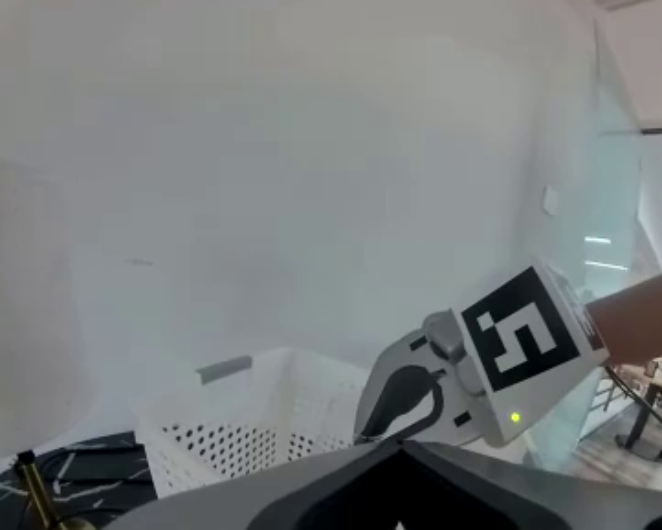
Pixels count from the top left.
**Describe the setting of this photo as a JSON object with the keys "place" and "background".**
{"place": "indoors", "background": "a plain white wall, with a glass panel on the right"}

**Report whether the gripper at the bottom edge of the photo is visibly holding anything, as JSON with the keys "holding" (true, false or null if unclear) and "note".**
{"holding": null, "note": "no held object can be made out between the dark jaws at the bottom edge"}

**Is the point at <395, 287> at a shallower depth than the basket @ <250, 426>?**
no

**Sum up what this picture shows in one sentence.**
A white and grey handheld gripper device with a black and white square marker, with someone's arm behind it, is in front of a white perforated laundry basket by a plain white wall, seen from above another gripper.

